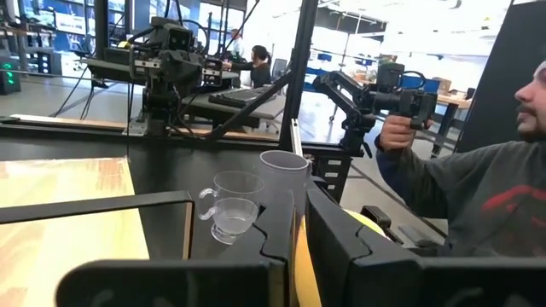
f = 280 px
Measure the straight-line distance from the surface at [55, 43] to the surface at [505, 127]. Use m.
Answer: About 5.78 m apart.
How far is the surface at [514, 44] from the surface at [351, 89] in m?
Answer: ~1.42 m
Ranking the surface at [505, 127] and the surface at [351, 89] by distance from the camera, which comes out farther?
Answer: Farther: the surface at [505, 127]
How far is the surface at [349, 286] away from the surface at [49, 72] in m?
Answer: About 5.87 m apart.
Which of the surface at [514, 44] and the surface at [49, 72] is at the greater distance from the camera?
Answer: The surface at [49, 72], it's more distant.
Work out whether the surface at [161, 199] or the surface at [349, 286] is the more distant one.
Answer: I think the surface at [161, 199].
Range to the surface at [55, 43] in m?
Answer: Depth: 4.33 m.
